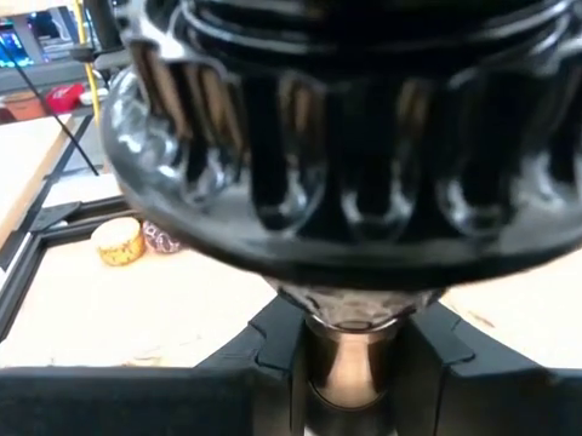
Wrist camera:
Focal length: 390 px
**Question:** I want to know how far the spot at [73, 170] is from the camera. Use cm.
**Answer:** 50.2 cm

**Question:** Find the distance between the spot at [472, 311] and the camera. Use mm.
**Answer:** 318 mm

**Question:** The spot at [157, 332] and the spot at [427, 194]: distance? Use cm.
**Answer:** 33.7 cm

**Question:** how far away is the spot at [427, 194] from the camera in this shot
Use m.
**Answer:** 0.046 m

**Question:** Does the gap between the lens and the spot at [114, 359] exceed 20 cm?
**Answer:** Yes

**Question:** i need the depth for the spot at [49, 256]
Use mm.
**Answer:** 411 mm

